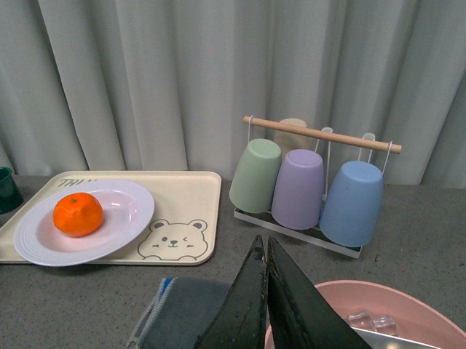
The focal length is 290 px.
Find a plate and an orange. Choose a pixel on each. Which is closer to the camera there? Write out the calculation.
Plate: at (124, 219), depth ≈ 54.0 cm
Orange: at (77, 214), depth ≈ 46.9 cm
Depths: 46.9 < 54.0
Closer: orange
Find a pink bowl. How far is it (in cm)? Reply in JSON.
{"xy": [371, 316], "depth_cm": 30.0}
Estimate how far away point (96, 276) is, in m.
0.434
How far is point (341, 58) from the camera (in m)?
0.562
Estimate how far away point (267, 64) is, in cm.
55.4
